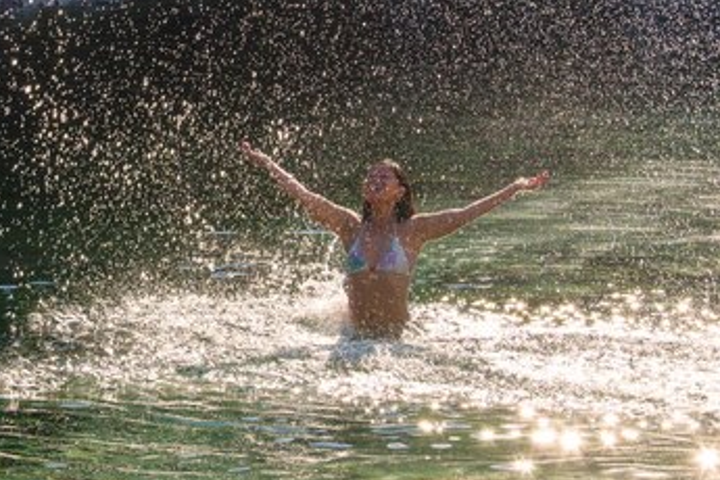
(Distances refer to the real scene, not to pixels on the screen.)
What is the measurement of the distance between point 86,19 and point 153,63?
216 inches

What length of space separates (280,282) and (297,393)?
2.91m

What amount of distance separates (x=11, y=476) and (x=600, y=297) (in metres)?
5.02

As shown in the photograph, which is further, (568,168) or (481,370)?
(568,168)

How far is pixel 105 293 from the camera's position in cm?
1212

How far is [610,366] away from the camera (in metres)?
10.2

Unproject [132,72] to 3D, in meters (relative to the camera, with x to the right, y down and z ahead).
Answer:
(-3.03, -2.24, 24.58)

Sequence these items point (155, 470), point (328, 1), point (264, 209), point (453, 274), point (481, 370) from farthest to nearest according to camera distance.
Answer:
point (328, 1)
point (264, 209)
point (453, 274)
point (481, 370)
point (155, 470)

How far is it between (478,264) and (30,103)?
999 centimetres

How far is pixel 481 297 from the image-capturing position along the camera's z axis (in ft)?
39.7

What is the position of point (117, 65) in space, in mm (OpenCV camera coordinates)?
(-3292, -2370, 25096)

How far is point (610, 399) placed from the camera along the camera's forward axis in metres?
9.55

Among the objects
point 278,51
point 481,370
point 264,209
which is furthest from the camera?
point 278,51

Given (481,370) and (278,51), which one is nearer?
(481,370)

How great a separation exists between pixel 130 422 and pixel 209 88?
48.4 feet

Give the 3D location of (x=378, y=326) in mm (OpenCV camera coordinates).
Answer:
(113, 522, 11124)

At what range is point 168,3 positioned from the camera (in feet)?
108

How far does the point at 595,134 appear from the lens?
1986 centimetres

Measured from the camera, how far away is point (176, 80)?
2417cm

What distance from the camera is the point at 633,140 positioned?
1943cm

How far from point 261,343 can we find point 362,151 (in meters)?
7.89

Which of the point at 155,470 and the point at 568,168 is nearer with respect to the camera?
the point at 155,470

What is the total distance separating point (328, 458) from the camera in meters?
8.46
